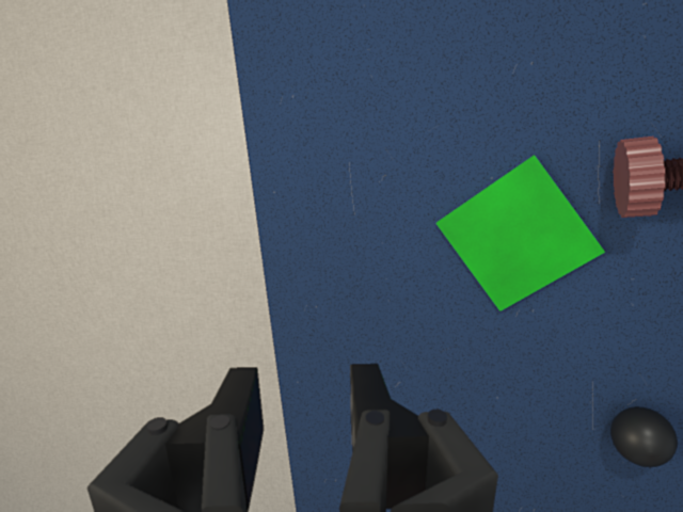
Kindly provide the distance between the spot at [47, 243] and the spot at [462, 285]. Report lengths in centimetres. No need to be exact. Around 162 centimetres.
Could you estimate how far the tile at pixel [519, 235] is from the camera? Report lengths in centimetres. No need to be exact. 34 centimetres from the camera.
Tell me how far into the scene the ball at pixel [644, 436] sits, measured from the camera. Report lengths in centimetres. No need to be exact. It's 32 centimetres away.
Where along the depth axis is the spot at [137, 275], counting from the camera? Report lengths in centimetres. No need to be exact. Approximately 149 centimetres.
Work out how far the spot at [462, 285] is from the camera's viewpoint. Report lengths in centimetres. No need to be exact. 37 centimetres or so.
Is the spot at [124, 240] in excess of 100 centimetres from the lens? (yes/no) Yes
